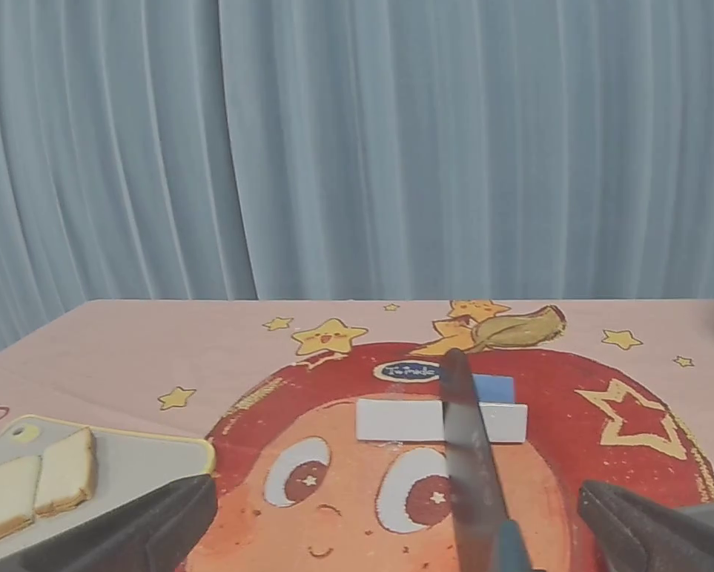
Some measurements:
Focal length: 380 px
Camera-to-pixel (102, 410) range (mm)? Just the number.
333
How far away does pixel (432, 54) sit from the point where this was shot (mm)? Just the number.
793
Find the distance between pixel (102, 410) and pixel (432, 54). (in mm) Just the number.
898
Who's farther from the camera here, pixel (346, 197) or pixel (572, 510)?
pixel (346, 197)
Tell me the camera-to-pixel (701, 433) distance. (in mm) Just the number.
200
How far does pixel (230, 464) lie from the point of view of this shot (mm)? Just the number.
258
